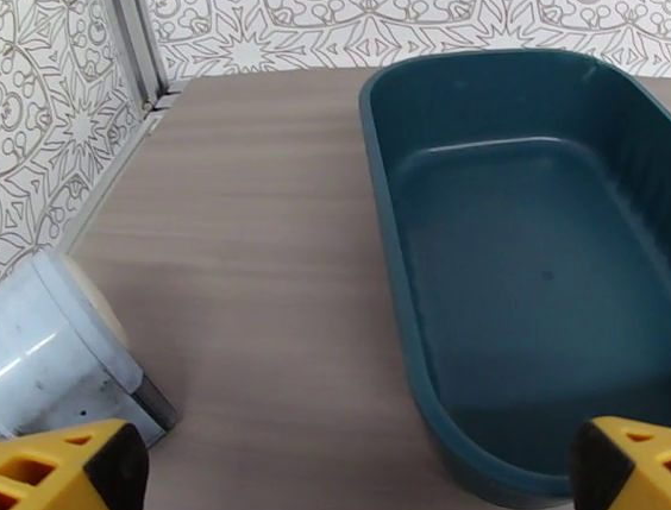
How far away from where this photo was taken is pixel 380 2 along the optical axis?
0.395 metres

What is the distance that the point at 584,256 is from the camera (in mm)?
240

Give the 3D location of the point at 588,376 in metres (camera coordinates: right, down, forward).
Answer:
(0.110, 0.055, 0.194)

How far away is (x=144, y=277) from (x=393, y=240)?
159 mm

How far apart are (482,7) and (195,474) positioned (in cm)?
40.8

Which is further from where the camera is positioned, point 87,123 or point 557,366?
point 87,123

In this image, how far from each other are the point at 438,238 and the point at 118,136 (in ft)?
1.084

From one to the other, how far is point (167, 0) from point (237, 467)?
417 mm

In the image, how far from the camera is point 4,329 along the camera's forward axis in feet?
0.438

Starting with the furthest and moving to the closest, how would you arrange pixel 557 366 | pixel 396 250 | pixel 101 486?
pixel 557 366
pixel 396 250
pixel 101 486

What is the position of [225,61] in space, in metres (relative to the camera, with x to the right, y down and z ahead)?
(-0.107, -0.186, 0.452)

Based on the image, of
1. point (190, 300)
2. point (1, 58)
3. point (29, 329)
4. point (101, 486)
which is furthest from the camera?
point (1, 58)

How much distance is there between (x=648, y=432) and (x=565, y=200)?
0.709 feet

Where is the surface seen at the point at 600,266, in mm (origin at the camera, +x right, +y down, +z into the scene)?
(137, 8, 234)

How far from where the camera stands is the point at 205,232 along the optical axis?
11.34 inches

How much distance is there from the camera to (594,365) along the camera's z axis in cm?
19.7

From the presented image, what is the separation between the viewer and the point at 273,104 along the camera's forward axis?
15.12 inches

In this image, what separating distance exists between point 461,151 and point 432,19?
0.170 metres

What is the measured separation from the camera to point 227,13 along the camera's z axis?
0.418m

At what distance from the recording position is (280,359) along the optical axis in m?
0.223

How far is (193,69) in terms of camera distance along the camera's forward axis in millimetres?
461

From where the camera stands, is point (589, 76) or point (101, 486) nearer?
point (101, 486)
